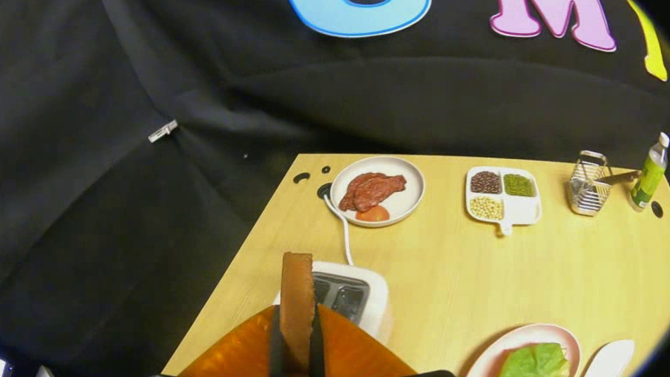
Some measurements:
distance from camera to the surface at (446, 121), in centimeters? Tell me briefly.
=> The camera is 63.6 centimeters from the surface at (446, 121).
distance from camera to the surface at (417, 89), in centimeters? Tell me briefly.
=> The camera is 59.6 centimeters from the surface at (417, 89).
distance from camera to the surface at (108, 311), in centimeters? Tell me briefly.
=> The camera is 49.4 centimeters from the surface at (108, 311).
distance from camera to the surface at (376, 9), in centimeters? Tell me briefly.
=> The camera is 46.8 centimeters from the surface at (376, 9).
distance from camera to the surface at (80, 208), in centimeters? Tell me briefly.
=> The camera is 48.1 centimeters from the surface at (80, 208).
